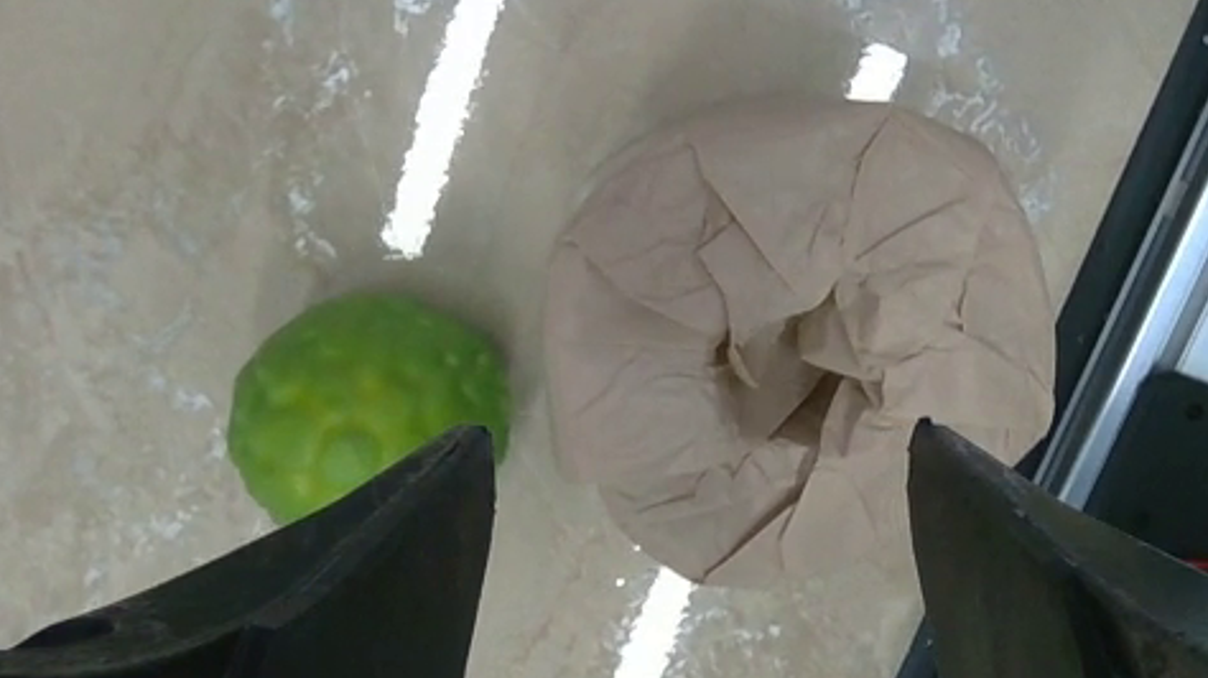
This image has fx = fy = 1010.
Q: width of the tan roll, in cm?
A: About 10.5 cm.
Q: How far is the green fruit located at (363,403) away from the tan roll located at (804,327), in cm?
A: About 11.5 cm.
Q: which of the green fruit and the tan roll does the camera see from farther away
A: The green fruit.
